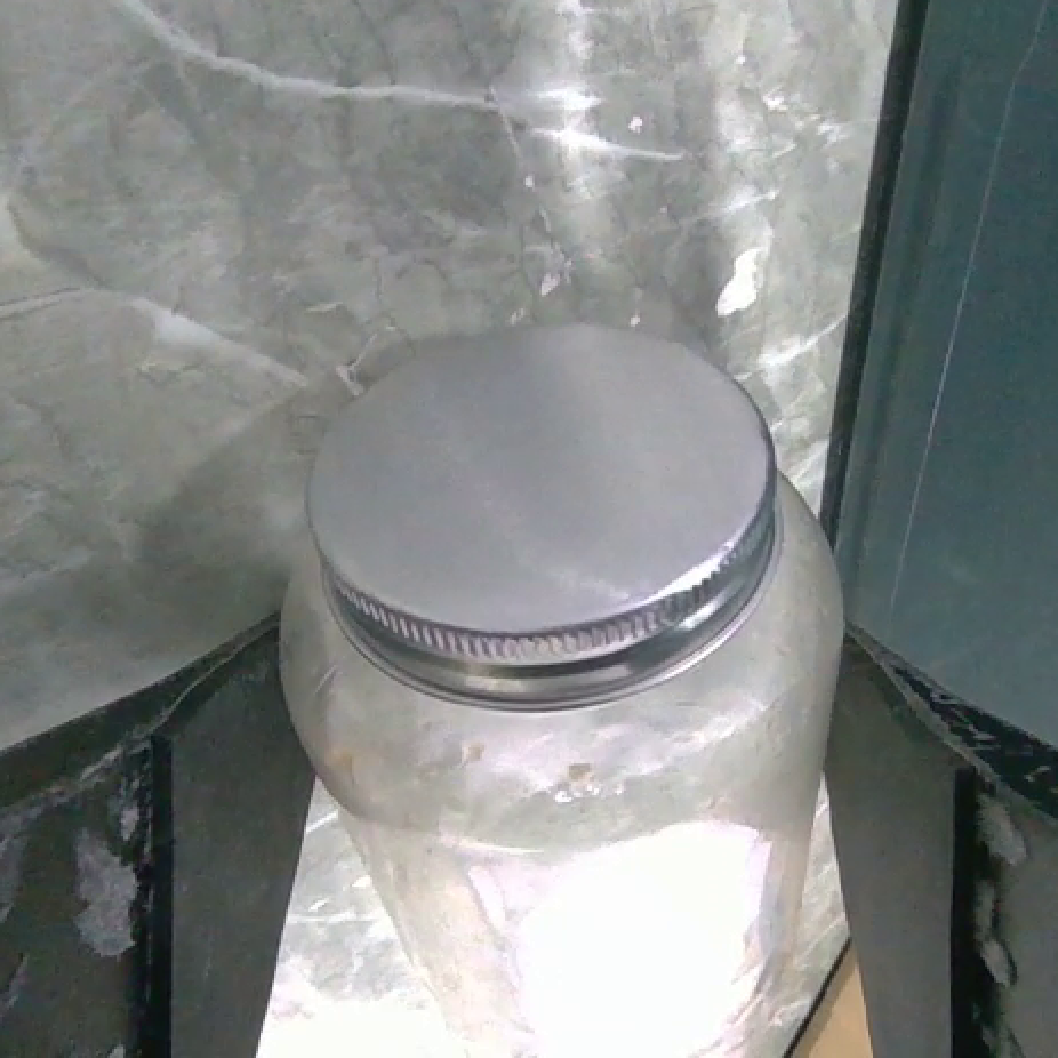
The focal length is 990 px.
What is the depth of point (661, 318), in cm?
17.5
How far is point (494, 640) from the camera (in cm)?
9.3
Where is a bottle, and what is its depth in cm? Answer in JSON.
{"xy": [565, 613], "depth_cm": 9.3}
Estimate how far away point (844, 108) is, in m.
0.183
